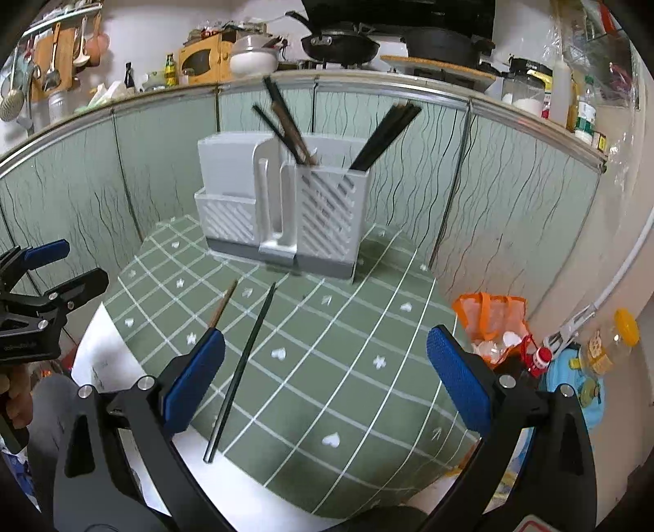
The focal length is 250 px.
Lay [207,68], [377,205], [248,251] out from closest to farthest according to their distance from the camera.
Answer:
[248,251]
[377,205]
[207,68]

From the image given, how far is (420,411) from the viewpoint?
0.206 metres

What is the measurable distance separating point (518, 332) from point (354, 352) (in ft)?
1.936

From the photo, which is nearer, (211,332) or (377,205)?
(211,332)

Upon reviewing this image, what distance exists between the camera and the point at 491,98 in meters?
0.423

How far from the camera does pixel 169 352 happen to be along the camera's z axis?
242 millimetres

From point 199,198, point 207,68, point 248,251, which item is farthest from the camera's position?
point 207,68

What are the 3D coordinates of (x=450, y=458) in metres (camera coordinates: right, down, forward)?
(0.151, 0.234, 0.201)

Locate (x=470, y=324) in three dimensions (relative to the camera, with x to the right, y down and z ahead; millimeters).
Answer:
(386, 163, 567)

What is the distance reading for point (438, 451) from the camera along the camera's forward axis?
18.8 cm

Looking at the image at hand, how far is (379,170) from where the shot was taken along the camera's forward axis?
2.261ft

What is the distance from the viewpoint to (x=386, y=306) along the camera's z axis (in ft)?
1.068

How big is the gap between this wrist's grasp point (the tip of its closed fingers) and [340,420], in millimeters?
137

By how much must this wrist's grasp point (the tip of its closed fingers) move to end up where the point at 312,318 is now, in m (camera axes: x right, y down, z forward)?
(-0.016, 0.032, 0.173)

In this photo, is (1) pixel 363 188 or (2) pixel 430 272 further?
(2) pixel 430 272

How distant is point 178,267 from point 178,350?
0.524ft

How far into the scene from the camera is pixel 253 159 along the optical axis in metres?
0.269

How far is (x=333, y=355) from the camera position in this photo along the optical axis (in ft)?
0.861

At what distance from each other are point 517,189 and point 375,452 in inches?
26.39

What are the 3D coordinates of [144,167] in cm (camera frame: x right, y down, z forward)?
(-61.2, -32.3, 65.1)

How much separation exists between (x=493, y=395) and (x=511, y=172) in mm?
664

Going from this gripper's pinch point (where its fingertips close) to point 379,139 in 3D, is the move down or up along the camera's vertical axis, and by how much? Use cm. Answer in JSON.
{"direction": "up", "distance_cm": 15.5}

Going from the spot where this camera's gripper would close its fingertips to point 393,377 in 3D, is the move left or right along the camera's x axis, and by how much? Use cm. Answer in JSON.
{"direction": "right", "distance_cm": 7.3}

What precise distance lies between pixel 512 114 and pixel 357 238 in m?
0.552

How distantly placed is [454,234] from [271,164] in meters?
0.583

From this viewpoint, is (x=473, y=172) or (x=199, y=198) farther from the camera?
(x=473, y=172)

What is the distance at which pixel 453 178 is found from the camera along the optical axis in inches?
23.20
